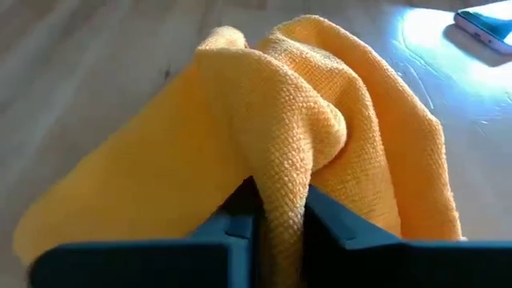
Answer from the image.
If the robot kept only the right half of the image, would the smooth pink-edged phone at [484, 20] still be visible? -> yes
If a tag for the gripper must sit beside it facing the smooth pink-edged phone at [484, 20], should it go on the gripper's right or left side? -> right
